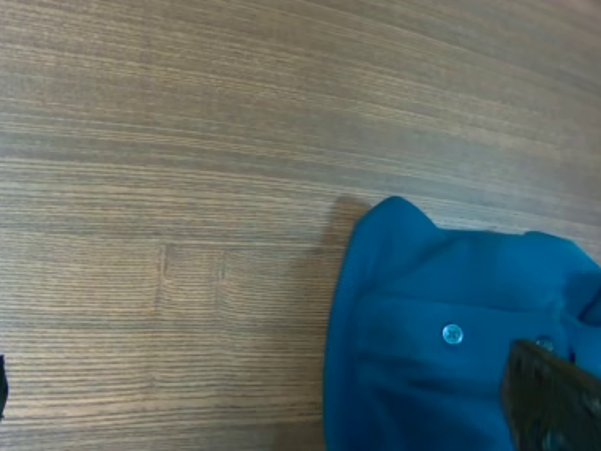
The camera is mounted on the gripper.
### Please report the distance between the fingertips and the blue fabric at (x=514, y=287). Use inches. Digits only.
11.2

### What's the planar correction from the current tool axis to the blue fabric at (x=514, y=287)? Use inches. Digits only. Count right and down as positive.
[6.5, 5.1]

